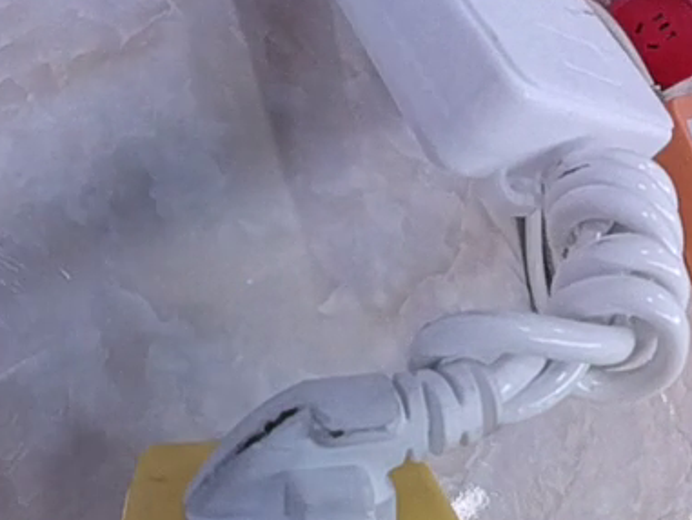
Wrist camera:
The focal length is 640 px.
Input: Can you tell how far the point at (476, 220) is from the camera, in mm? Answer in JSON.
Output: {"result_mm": 257}
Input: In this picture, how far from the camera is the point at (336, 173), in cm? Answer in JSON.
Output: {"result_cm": 22.9}
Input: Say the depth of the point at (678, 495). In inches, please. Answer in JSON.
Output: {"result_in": 11.2}
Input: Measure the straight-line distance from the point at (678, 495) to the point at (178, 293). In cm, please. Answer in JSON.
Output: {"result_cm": 26.5}
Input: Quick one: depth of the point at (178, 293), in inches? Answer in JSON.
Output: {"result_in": 7.4}
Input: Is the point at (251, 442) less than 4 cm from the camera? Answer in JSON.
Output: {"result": false}
